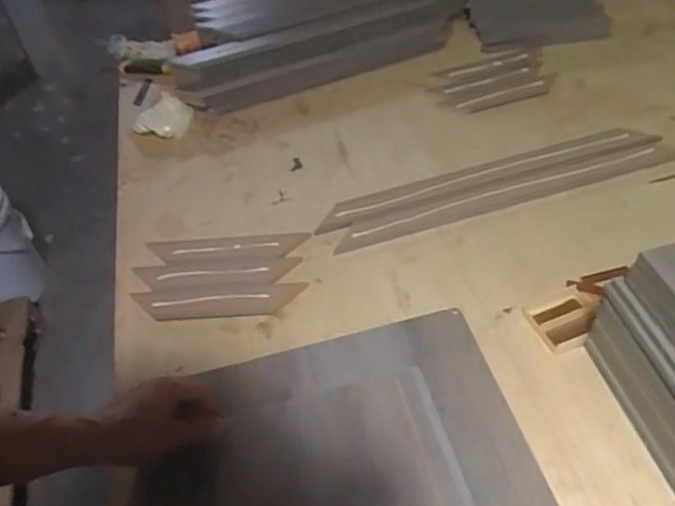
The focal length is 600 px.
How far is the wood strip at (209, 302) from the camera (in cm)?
72.8
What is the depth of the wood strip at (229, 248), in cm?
78.9
